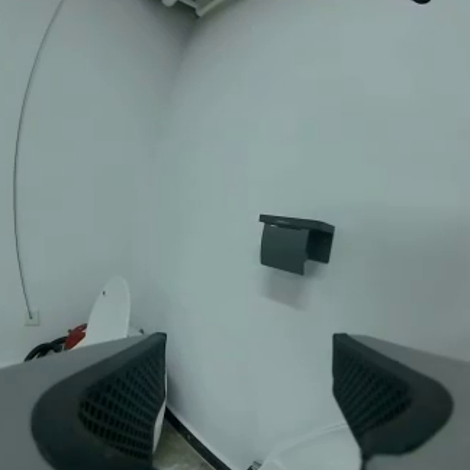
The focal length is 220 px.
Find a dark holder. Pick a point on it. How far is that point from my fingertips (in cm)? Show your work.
Where the fingertips would meet: pixel (266, 330), depth ≈ 11.0 cm
Dark holder: pixel (292, 242), depth ≈ 51.5 cm
Forward = object depth - fingertip depth = 51.5 - 11.0 = 40.5 cm
Right of the fingertips ≈ 8.9 cm
Down from the fingertips ≈ -2.2 cm
Distance = √(forward² + right² + down²) = √(40.5² + 8.9² + (-2.2)²) = 41.5 cm
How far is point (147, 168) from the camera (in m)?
1.281
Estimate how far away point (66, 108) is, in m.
0.866
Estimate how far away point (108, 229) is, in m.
1.137
